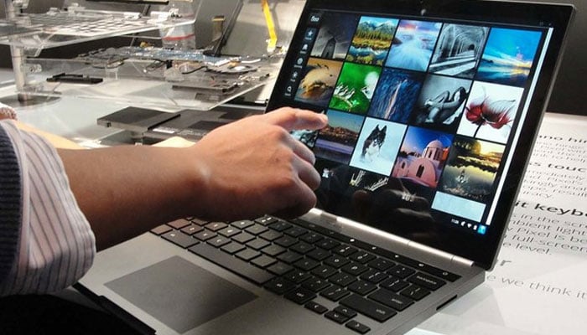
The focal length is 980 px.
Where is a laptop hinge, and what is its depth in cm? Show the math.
Pixel: (409, 243)
Edge pixels: (309, 213), (473, 265)
Size in the image = √((473 − 309)² + (265 − 213)²) = 172 px
Real size ≈ 15.0 cm
Distance = focal length × real size / size in the image = 980 × 15.0 / 172 = 85.5 cm
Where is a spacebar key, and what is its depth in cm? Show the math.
Pixel: (231, 263)
Edge pixels: (192, 246), (270, 279)
Size in the image = √((270 − 192)² + (279 − 246)²) = 85 px
Real size ≈ 6.8 cm
Distance = focal length × real size / size in the image = 980 × 6.8 / 85 = 78.4 cm
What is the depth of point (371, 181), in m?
0.844
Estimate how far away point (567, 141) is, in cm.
105.5
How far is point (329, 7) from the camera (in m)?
0.938
